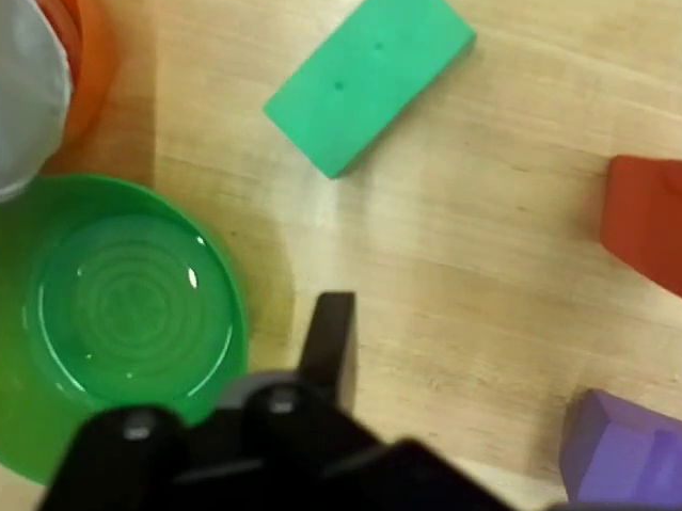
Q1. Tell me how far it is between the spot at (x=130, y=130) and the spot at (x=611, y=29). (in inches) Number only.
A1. 8

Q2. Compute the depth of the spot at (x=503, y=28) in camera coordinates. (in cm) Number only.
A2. 30

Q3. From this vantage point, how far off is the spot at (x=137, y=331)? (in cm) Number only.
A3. 34

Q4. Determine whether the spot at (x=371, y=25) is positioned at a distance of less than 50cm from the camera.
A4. Yes.

